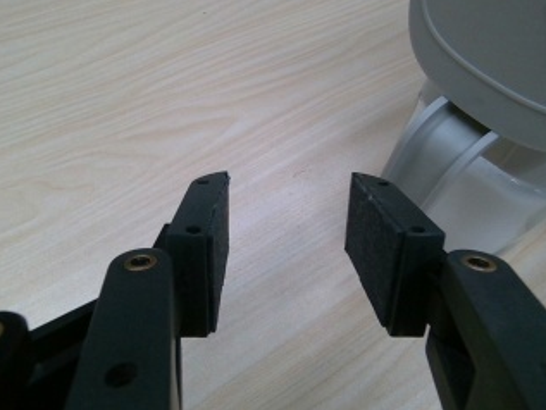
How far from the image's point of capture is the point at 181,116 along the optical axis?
9.55 inches

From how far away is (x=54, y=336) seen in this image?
0.07 meters

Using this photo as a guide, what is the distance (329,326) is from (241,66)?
7.69 inches

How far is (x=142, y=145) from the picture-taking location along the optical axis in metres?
0.23

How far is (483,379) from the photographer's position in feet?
0.19

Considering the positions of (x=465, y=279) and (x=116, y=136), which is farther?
(x=116, y=136)

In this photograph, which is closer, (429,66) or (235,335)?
(429,66)

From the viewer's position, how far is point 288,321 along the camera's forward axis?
0.17 m

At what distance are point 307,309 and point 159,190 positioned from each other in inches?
4.07

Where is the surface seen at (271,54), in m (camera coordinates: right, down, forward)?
(-0.001, -0.115, 0.286)

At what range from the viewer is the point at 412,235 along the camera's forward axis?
0.08 metres

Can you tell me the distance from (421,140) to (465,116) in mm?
16

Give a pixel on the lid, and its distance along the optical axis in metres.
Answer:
[529,68], 0.101 metres

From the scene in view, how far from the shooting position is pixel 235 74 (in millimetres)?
269

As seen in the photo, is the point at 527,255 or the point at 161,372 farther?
the point at 527,255

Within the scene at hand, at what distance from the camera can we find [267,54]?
0.28 metres

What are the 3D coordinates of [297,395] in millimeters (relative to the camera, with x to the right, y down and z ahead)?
(10, 79, 155)

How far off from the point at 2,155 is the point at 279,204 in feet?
0.54
